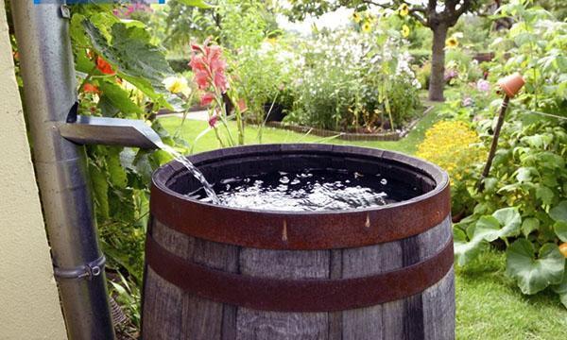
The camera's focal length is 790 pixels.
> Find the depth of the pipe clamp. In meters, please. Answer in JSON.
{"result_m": 1.67}
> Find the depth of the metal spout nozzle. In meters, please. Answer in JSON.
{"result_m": 1.56}
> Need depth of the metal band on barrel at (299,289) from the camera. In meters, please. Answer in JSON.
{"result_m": 1.47}
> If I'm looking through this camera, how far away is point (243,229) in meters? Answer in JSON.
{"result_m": 1.47}
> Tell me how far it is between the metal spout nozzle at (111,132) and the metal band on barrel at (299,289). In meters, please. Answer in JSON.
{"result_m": 0.48}
